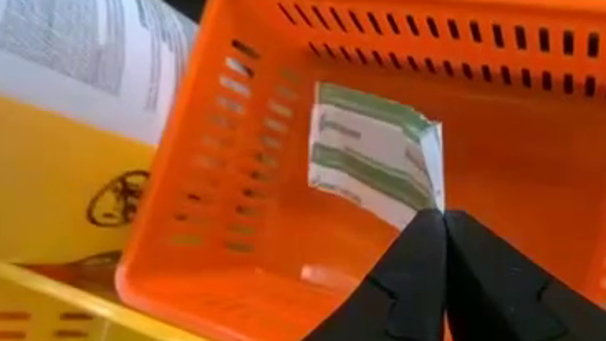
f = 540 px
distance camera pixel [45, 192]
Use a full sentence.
The camera is separated from pixel [45, 192] by 166 mm.
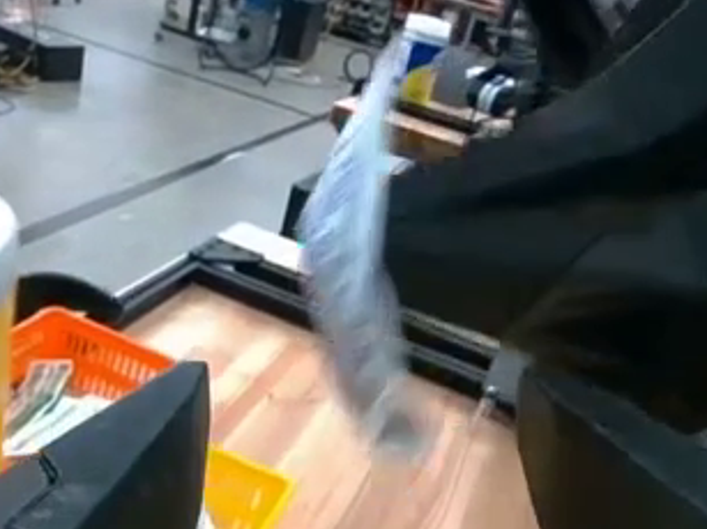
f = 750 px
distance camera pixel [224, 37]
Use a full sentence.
The camera is separated from pixel [224, 37] by 5584 mm.
